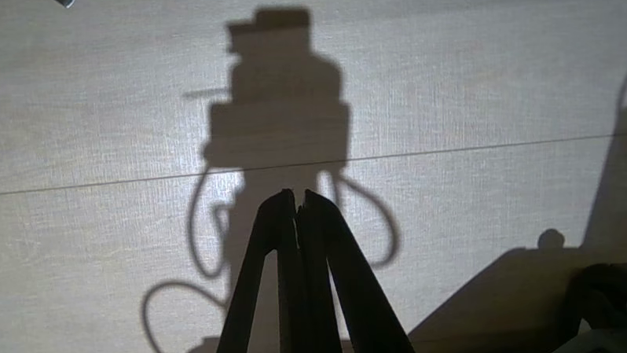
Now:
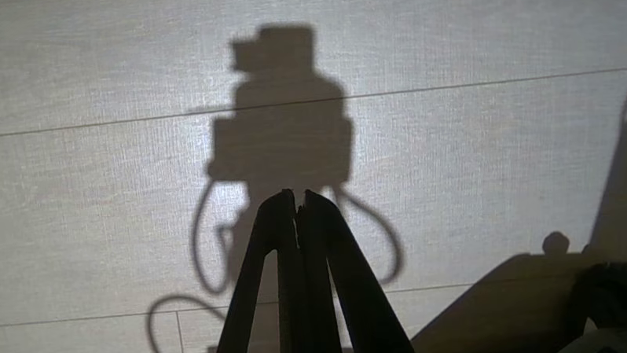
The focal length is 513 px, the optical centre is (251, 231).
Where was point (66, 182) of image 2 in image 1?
[69, 239]
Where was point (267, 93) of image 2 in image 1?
[265, 156]
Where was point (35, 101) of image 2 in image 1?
[39, 161]
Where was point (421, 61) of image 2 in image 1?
[415, 127]
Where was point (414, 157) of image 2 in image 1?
[408, 217]
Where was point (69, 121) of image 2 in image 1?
[72, 181]
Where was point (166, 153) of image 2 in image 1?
[167, 212]
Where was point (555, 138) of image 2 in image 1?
[544, 200]
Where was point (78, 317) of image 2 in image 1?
out of view
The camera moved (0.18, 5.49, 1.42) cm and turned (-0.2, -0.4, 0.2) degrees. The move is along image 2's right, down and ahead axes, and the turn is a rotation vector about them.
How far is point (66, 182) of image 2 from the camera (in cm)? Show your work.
In image 1: (69, 239)
Lens distortion: small
With the camera's turn undone = (69, 239) rotated by (0.2, 0.4, -0.2) degrees = (73, 238)
Disparity in y = 238 - 182 = 56 px
Pixels from centre = 238 - 231 = 7 px
Depth = (focal length · move down - pixels from centre · move ahead) / disparity = (513 · 5.49 - 7 · 1.42) / 56 = (2816.37 - 9.94) / 56 = 2806.43 / 56 = 50.1 cm
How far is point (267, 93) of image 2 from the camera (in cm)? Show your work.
In image 1: (265, 156)
Lens distortion: small
With the camera's turn undone = (265, 156) rotated by (0.2, 0.4, -0.2) degrees = (268, 154)
Disparity in y = 154 - 93 = 61 px
Pixels from centre = 154 - 231 = -77 px
Depth = (focal length · move down - pixels from centre · move ahead) / disparity = (513 · 5.49 - (-77) · 1.42) / 61 = (2816.37 - (-109.34)) / 61 = 2925.71 / 61 = 48.0 cm
